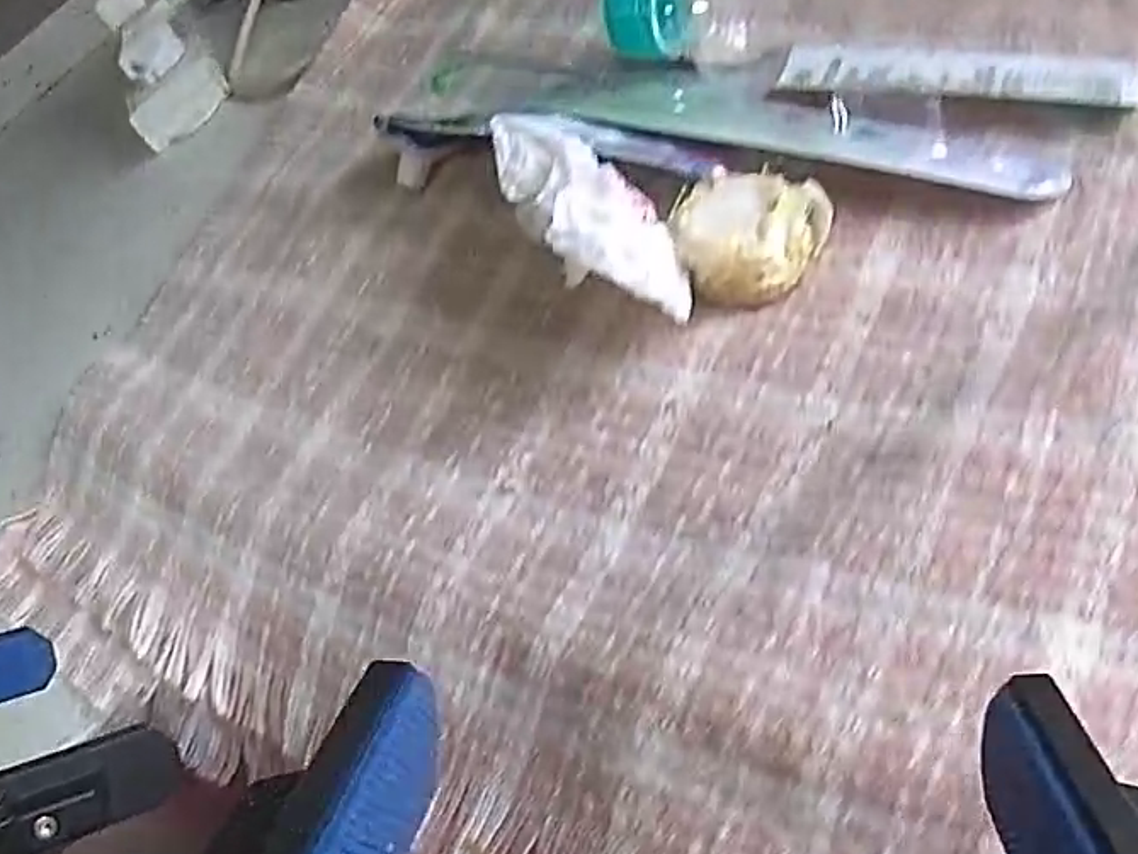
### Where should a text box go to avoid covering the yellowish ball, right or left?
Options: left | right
left

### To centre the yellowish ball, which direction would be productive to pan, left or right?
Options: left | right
right

